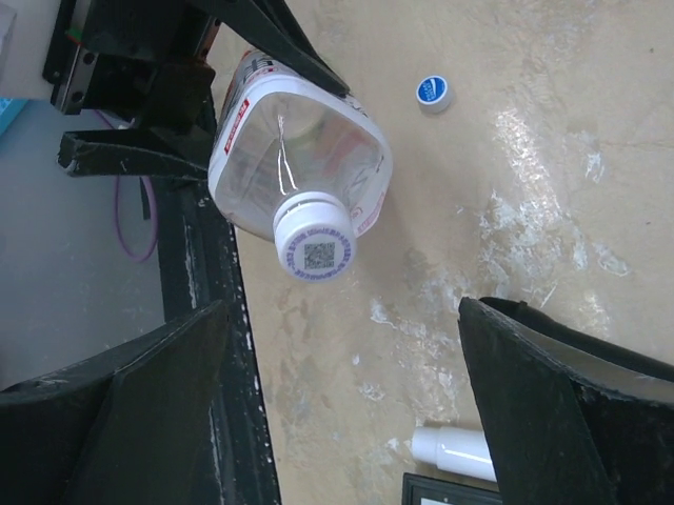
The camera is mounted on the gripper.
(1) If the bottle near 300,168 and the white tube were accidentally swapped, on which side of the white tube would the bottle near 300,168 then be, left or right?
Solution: right
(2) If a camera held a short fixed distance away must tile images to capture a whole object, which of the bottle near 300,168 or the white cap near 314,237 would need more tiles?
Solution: the bottle
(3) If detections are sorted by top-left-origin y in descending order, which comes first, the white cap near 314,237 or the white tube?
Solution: the white tube
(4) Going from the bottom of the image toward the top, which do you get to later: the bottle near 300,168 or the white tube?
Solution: the bottle
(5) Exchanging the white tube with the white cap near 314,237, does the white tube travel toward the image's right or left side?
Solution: left
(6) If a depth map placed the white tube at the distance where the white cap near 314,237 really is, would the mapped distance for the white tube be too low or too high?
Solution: too low
